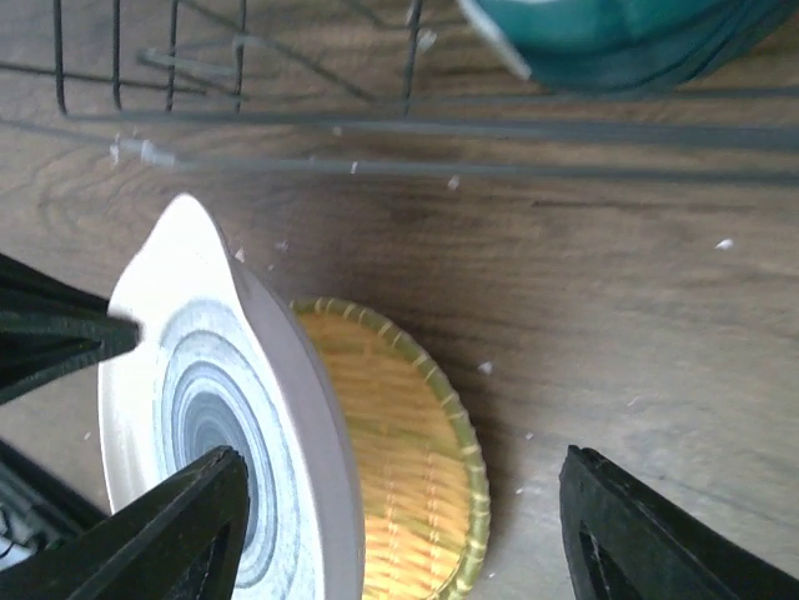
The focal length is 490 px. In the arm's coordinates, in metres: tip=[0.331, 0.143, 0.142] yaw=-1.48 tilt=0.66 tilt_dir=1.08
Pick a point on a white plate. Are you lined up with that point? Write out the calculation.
White plate: at (222, 369)
Where the gripper would land if lowered vertically: (573, 358)
Gap right in the image ~ -0.112 m
Gap up in the image ~ -0.003 m
Image right, in the arm's axes = (cos(yaw), sin(yaw)) = (cos(-1.48), sin(-1.48)) = (0.091, -0.996)
Image up, in the arm's axes = (-sin(yaw), cos(yaw)) = (0.996, 0.091)
Move = gap right * image right + gap up * image up = -0.112 * (0.091, -0.996) + (-0.003) * (0.996, 0.091) = (-0.013, 0.111) m
Goal = tip + move = (0.331, 0.143) + (-0.013, 0.111) = (0.318, 0.254) m
Distance to move = sqrt((-0.013)**2 + 0.111**2) = 0.112 m
Lined up (within 0.02 m)? 0.112 >= 0.02, so no
